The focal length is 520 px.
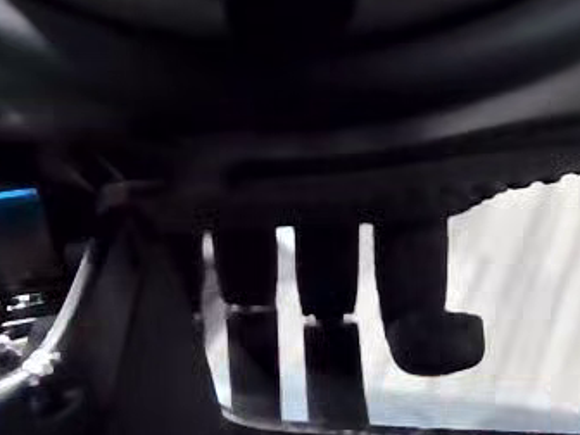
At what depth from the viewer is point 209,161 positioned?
5.3 cm

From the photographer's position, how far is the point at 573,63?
5.1cm

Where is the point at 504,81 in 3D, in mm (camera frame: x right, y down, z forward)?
(19, -12, 52)

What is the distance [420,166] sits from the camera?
0.059 metres

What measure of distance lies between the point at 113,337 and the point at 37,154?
19 millimetres

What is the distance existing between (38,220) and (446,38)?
40 millimetres

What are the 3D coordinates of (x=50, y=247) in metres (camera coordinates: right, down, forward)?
(-0.023, 0.003, 0.049)

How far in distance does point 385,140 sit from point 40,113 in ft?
0.107

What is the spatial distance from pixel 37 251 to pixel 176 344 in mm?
19

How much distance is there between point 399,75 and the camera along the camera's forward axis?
50 mm

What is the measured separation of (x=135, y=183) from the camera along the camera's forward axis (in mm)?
55

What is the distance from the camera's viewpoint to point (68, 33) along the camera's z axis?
0.043 meters

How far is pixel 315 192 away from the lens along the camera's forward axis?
0.198ft

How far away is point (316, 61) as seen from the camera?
4.8 cm

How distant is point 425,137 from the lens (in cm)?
5.5

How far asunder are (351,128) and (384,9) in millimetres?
11

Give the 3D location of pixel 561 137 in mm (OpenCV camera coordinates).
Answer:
(27, -8, 59)

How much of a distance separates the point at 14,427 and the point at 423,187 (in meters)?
0.049
